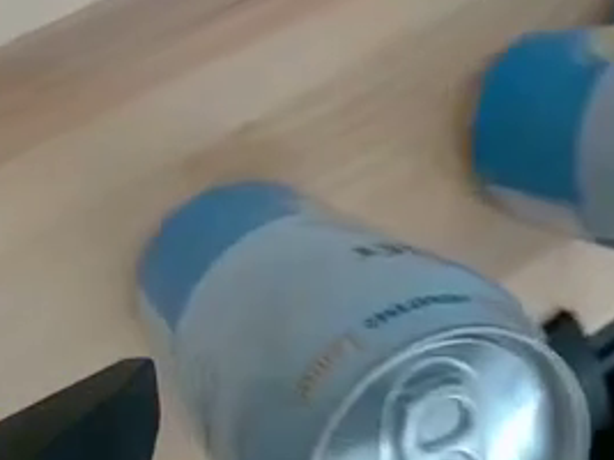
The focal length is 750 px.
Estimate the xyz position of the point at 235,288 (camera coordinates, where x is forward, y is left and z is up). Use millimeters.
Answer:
(151, 14, -12)

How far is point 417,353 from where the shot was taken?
0.115 meters

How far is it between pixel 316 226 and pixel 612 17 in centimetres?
16.1

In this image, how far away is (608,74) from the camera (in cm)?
19.4

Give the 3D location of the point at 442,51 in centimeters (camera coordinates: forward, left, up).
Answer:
(24.0, -4.4, 5.7)

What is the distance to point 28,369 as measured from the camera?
0.721 ft

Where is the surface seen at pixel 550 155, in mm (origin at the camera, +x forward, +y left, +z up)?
(211, -70, 21)

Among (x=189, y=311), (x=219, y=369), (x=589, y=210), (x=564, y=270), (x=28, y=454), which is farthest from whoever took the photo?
(x=564, y=270)

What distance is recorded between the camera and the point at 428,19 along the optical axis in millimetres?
235

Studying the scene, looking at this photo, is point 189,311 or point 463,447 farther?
point 189,311

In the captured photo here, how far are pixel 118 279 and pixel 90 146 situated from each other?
4.0 centimetres

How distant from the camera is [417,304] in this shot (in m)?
0.121

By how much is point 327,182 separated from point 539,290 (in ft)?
0.321

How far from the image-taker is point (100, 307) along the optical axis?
22.3 centimetres

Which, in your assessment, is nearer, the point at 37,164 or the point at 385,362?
the point at 385,362

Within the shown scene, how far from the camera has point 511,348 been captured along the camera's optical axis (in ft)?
0.412

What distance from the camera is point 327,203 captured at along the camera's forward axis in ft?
0.782

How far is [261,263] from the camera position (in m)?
0.152

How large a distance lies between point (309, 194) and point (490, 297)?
0.372 ft

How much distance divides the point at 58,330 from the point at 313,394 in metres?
0.126

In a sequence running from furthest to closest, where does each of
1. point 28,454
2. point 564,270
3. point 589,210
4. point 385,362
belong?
point 564,270 > point 589,210 > point 385,362 > point 28,454

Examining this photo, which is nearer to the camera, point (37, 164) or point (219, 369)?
point (219, 369)

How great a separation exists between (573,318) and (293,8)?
154mm
